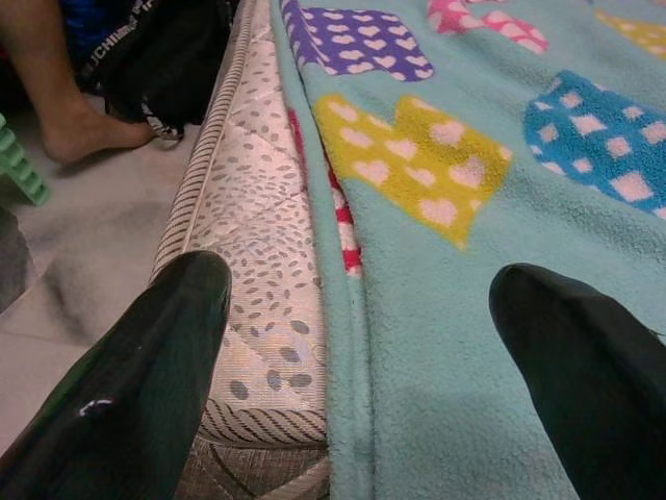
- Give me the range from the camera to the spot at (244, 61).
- 12.9 inches
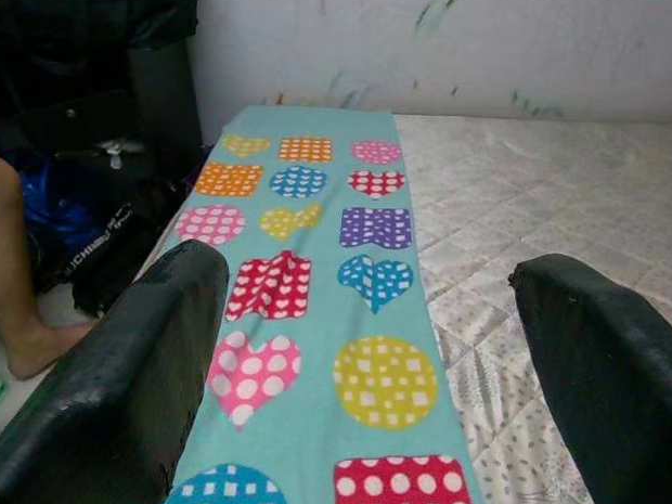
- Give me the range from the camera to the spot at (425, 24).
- 49.3 inches
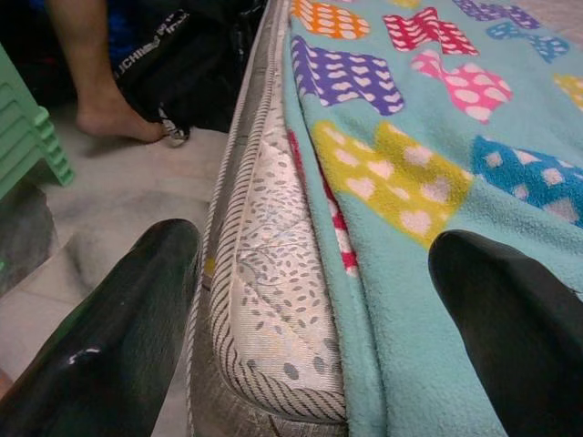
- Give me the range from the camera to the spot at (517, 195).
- 11.1 inches
